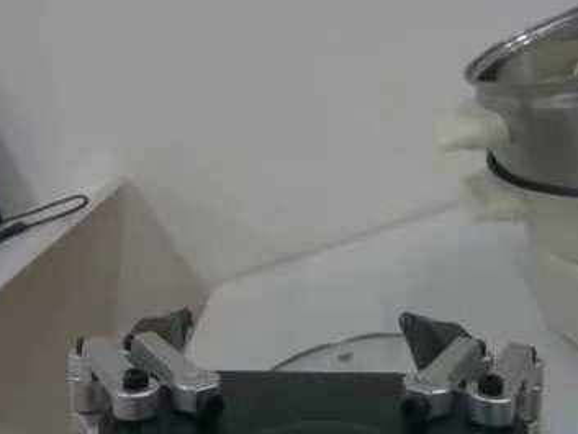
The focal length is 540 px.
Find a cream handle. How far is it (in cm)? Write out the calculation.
Location: (474, 128)
Edge pixels: (439, 126), (504, 124)
Size in pixels = √((504 − 439)² + (126 − 124)²) = 65 px
True size ≈ 4.4 cm
Depth = focal length × true size / size in pixels = 540 × 4.4 / 65 = 36.6 cm
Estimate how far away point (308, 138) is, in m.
0.724
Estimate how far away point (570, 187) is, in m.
0.323
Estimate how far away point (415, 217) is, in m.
0.734
